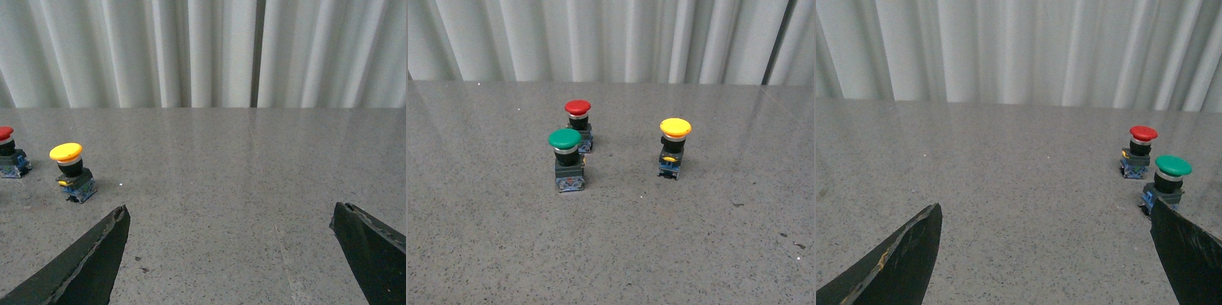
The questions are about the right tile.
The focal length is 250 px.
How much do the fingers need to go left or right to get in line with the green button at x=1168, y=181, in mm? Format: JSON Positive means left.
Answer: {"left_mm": -161}
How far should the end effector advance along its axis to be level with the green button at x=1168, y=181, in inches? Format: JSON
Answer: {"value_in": 6.1}
